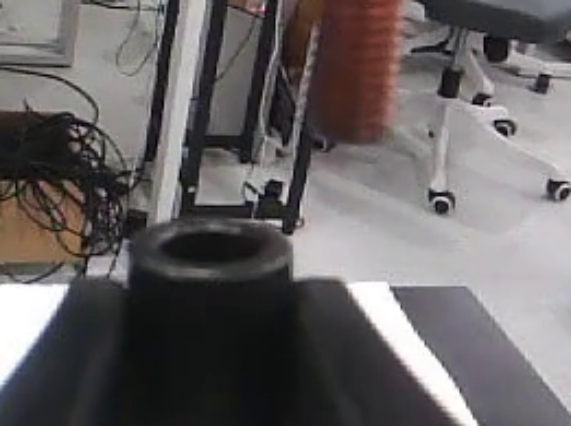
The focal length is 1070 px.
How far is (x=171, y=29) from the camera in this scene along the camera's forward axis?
2172 millimetres

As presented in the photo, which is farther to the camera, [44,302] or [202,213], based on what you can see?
[202,213]

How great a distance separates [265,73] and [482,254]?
66.9cm

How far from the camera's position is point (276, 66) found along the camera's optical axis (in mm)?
2673

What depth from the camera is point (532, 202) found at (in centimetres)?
279.0

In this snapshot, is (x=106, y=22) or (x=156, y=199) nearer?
(x=156, y=199)

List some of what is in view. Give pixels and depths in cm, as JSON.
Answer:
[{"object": "black sleeve", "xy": [206, 420], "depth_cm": 11.0}]

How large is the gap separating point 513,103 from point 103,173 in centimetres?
165.5

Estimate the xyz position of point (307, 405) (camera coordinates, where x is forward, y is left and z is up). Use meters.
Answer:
(0.106, -0.002, -0.018)

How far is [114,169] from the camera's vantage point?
7.330 feet

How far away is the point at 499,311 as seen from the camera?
7.554ft

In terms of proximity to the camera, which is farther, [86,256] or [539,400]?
[86,256]

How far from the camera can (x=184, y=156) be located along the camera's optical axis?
2.228 meters

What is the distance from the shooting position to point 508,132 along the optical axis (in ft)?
10.106

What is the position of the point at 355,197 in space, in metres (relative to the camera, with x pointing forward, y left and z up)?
(2.642, -0.170, 0.039)

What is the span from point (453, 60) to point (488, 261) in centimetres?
63.4

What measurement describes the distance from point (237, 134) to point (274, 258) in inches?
102.25

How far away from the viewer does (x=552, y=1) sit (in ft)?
8.517
